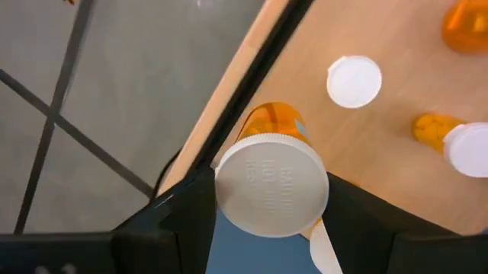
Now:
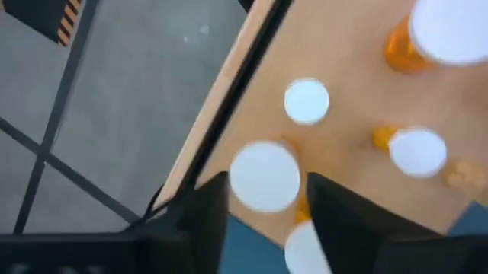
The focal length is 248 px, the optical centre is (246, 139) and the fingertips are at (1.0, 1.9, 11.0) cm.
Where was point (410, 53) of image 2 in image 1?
[479, 29]
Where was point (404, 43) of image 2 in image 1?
[472, 16]
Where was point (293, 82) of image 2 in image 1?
[340, 58]
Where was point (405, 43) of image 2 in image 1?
[473, 16]
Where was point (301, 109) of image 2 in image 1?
[347, 91]
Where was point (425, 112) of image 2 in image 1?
[482, 102]
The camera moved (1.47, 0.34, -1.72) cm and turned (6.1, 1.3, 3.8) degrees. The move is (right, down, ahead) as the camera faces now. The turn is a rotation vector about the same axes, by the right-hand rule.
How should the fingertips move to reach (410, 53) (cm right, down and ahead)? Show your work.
Same point in image 1: (479, 29)
Lens distortion: small
Without the rotation = (479, 29) rotated by (-6.1, -1.3, -3.8) degrees = (453, 47)
Disparity in x = 453 - 410 = 43 px
Pixels from centre = 453 - 246 = 207 px
Depth = (focal length * move right - pixels from centre * move ahead) / disparity = (248 * 1.47 - 207 * (-1.72)) / 43 = (364.56 - (-356.04)) / 43 = 720.6 / 43 = 16.8 cm
Right of the camera: about 11.3 cm
Down from the camera: about -5.9 cm
Offset = (right, down, depth) - fingertips = (11.3, -5.9, 16.8) - (1.0, 1.9, 11.0) = (10.3, -7.8, 5.8) cm
If I closed now, would that point be between the fingertips? no
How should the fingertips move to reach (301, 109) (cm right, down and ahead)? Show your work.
Same point in image 1: (347, 91)
Lens distortion: small
Without the rotation = (347, 91) rotated by (-6.1, -1.3, -3.8) degrees = (337, 112)
Disparity in x = 337 - 301 = 36 px
Pixels from centre = 337 - 246 = 91 px
Depth = (focal length * move right - pixels from centre * move ahead) / disparity = (248 * 1.47 - 91 * (-1.72)) / 36 = (364.56 - (-156.52)) / 36 = 521.08 / 36 = 14.5 cm
Right of the camera = (x - centre x) * depth / focal length = (301 - 246) * 14.5 / 248 = 3.2 cm
Down from the camera = (y - centre y) * depth / focal length = (109 - 139) * 14.5 / 248 = -1.8 cm
Offset = (right, down, depth) - fingertips = (3.2, -1.8, 14.5) - (1.0, 1.9, 11.0) = (2.2, -3.7, 3.5) cm
If I closed now, would that point be between the fingertips? no
